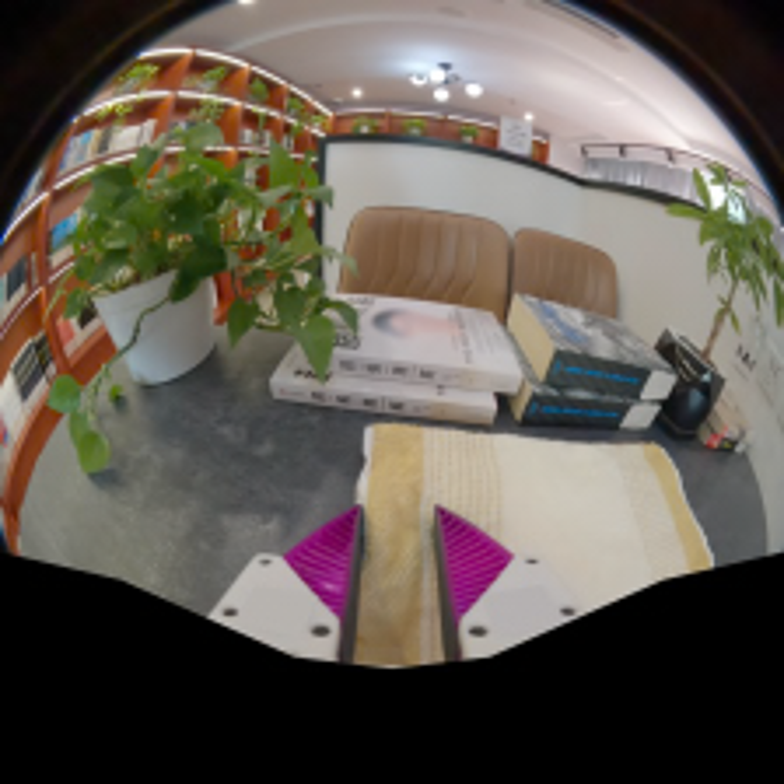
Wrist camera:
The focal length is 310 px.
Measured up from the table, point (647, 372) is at 78 mm.
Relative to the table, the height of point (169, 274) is 131 mm.
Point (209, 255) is 141 mm above the table.
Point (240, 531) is 0 mm above the table.
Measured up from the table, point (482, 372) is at 47 mm.
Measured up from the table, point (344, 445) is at 0 mm.
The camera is 194 mm above the table.
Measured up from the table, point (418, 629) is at 16 mm.
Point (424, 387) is 27 mm above the table.
